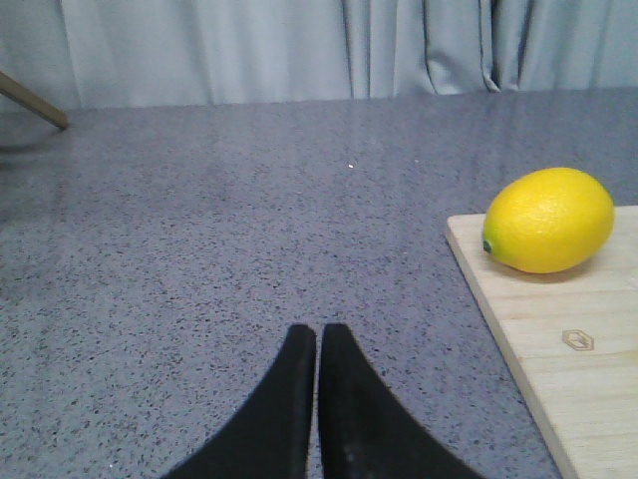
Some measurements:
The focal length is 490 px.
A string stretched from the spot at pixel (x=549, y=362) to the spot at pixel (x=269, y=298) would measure 18 centimetres.
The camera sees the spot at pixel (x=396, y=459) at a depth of 7 centimetres.
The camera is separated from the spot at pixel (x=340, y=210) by 46 centimetres.
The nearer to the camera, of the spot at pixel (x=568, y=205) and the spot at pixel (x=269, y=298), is the spot at pixel (x=568, y=205).
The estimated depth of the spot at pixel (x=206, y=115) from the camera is 66 centimetres.
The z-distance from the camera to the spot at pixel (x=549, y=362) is 28 centimetres.
